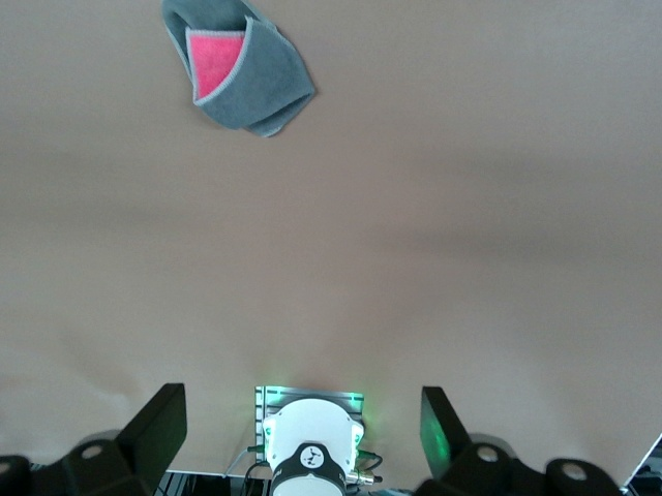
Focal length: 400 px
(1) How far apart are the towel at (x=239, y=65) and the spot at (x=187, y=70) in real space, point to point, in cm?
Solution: around 9.6 centimetres
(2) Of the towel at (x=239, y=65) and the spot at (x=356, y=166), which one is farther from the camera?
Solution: the spot at (x=356, y=166)
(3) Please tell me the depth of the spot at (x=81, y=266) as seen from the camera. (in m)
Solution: around 0.608 metres
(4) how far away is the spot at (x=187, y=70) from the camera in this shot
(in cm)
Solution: around 47.8 centimetres
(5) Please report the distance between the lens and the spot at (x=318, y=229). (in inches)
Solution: around 22.5 inches
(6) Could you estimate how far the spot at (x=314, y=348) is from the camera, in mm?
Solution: around 671 millimetres
